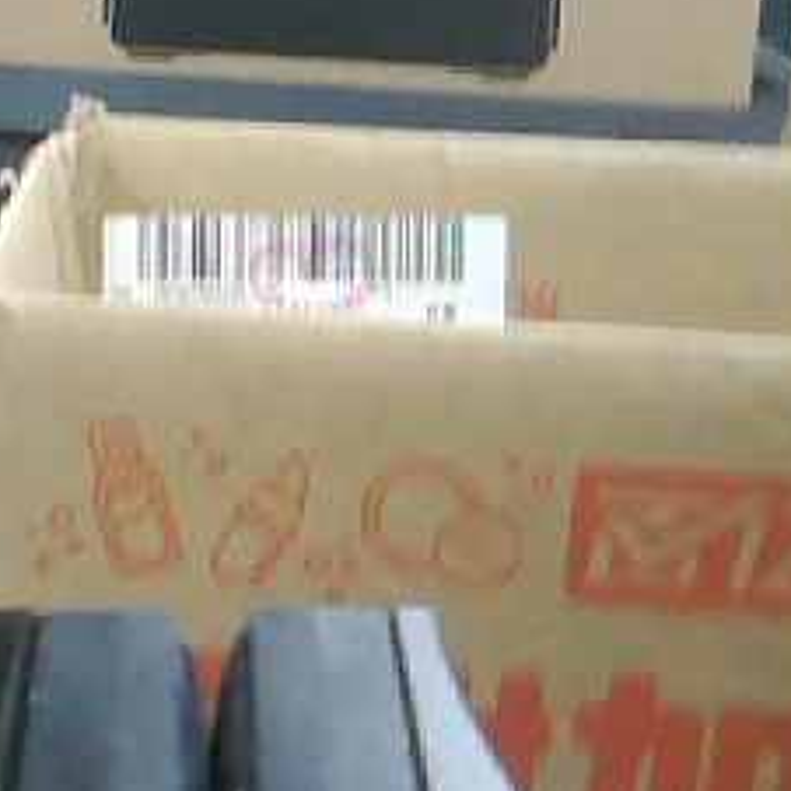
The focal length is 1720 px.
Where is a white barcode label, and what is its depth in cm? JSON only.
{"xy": [278, 264], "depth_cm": 38.0}
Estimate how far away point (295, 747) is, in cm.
8.7
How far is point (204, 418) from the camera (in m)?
0.257
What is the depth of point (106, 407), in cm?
25.7
